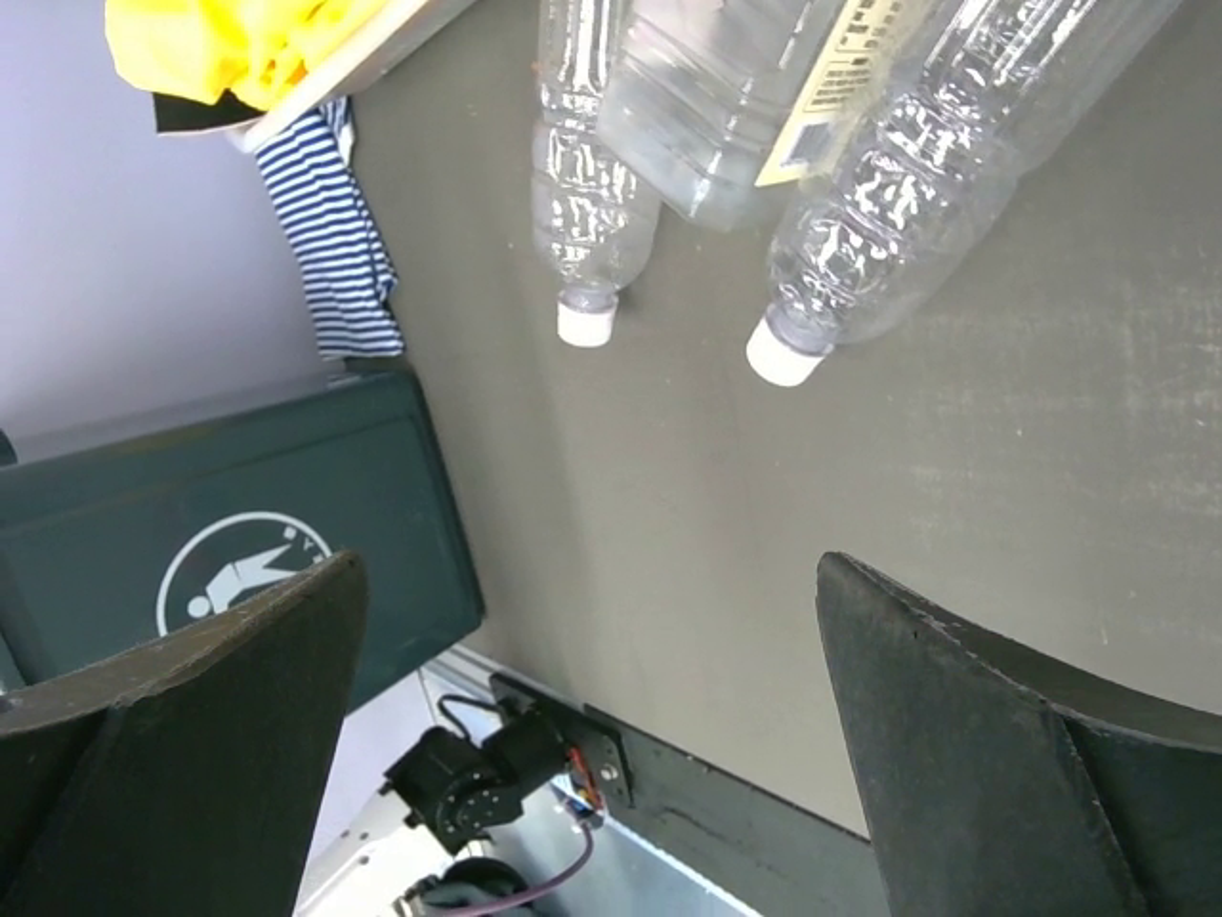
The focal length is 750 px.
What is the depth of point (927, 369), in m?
0.311
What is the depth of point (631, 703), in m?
0.584
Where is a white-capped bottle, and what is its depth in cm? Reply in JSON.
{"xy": [995, 77], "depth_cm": 21.3}
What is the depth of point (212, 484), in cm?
53.7
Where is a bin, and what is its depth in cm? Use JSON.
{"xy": [142, 524], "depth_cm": 50.7}
